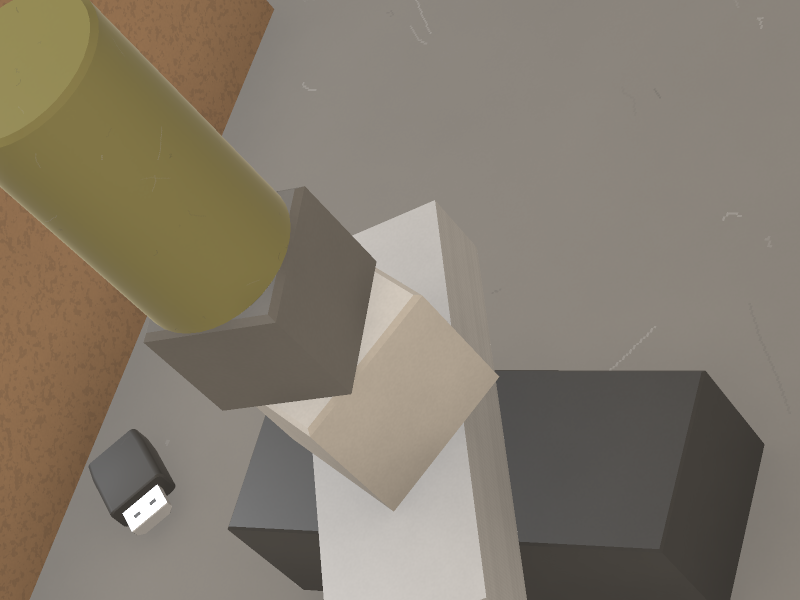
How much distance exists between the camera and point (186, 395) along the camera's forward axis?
2.262 ft

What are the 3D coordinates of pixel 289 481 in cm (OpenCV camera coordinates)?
(-3.0, 4.9, 59.3)

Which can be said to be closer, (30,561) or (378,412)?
(378,412)

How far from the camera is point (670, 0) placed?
67.3cm

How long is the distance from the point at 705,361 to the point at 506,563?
99 mm

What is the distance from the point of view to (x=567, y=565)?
1.799 feet

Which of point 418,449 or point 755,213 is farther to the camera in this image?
point 755,213

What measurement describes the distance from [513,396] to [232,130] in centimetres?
21.2

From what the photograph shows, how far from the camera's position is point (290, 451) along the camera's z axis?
59.8 centimetres

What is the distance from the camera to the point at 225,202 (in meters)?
0.468

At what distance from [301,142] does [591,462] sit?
216mm

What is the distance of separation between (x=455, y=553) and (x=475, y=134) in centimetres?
19.9

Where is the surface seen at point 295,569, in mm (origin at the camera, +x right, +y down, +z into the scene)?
(-29, 75, 610)

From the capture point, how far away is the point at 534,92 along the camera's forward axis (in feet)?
2.238

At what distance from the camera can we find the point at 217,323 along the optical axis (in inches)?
19.04

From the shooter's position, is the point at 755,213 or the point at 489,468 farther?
the point at 755,213

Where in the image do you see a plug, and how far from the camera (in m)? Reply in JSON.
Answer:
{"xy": [133, 482], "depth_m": 0.667}

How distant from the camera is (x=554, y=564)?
0.550m
